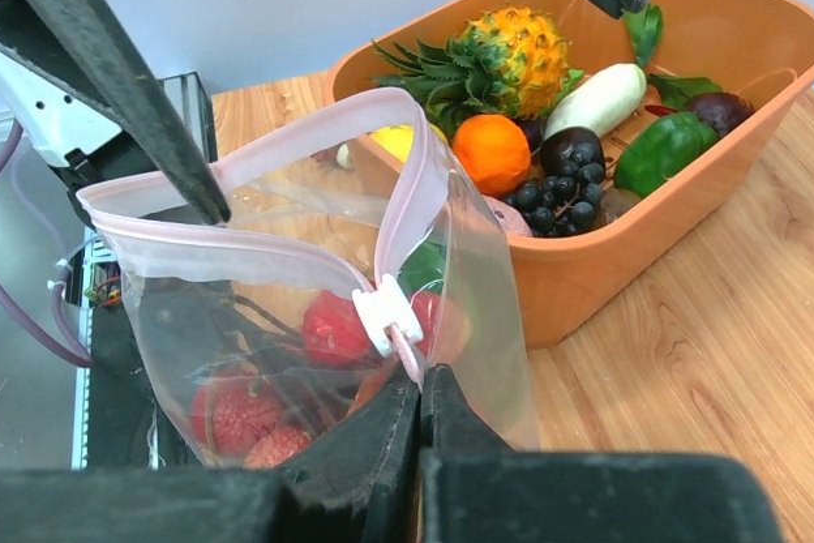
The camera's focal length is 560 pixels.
To crop away whatever lies beyond the green pepper at (677,137), on the side opposite the pineapple at (496,72), which edge of the image would you trim, left or right? Answer: right
If a robot asked for the leftmost of the pineapple at (496,72) and the green pepper at (677,137) picked the pineapple at (496,72), did it make a mistake? Answer: no
